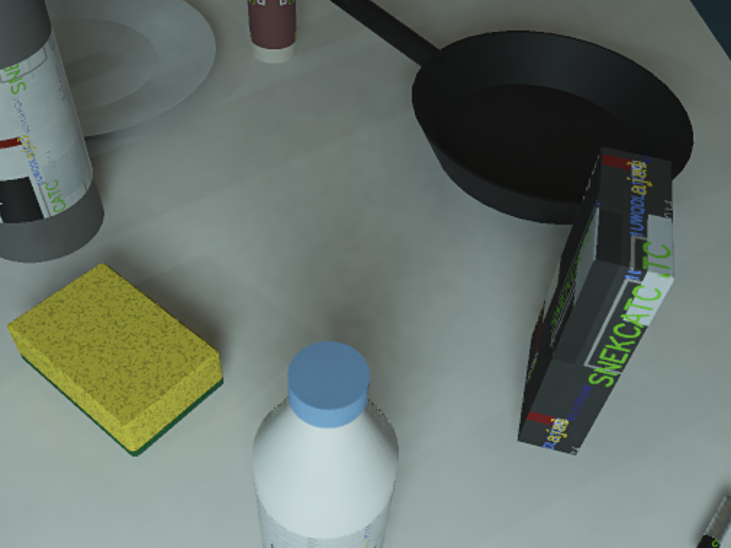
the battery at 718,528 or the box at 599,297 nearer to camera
The box.
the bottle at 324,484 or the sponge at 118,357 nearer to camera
The bottle.
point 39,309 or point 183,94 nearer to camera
Point 39,309.
